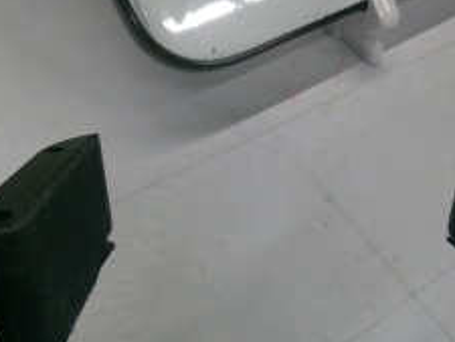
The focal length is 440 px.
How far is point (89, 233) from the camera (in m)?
0.092
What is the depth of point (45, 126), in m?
0.193
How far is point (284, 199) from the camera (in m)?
0.181
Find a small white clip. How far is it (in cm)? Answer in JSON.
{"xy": [356, 29], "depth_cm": 22.2}
